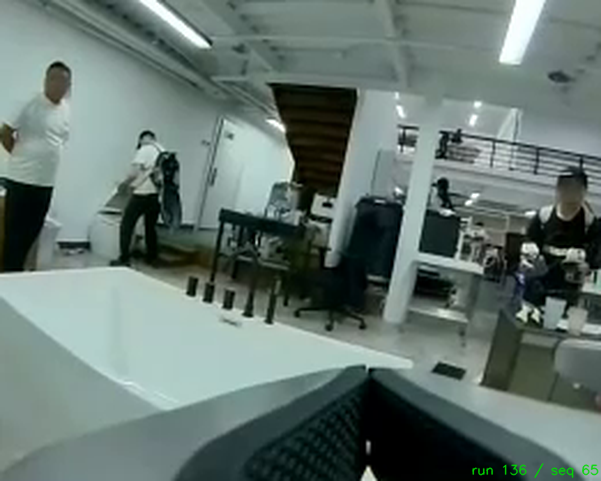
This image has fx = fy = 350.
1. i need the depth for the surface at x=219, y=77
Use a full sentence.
Seen from the camera, the surface at x=219, y=77 lies at a depth of 4.7 m.
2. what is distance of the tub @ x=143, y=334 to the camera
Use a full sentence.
In this image, the depth of the tub @ x=143, y=334 is roughly 1.7 m.
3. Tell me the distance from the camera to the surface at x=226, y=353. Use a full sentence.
From the lens, the surface at x=226, y=353 is about 1.5 m away.
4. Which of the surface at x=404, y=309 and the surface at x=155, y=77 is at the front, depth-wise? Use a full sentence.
Of the surface at x=155, y=77 and the surface at x=404, y=309, the one nearer the lens is the surface at x=404, y=309.
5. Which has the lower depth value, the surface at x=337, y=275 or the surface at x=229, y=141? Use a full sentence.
Of the surface at x=229, y=141 and the surface at x=337, y=275, the one nearer the lens is the surface at x=337, y=275.
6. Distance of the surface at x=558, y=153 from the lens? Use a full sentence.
The surface at x=558, y=153 lies at roughly 5.0 m from the camera.
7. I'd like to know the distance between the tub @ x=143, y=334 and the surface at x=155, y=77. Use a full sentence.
Measured in 3D, the distance from the tub @ x=143, y=334 to the surface at x=155, y=77 is 4.3 m.
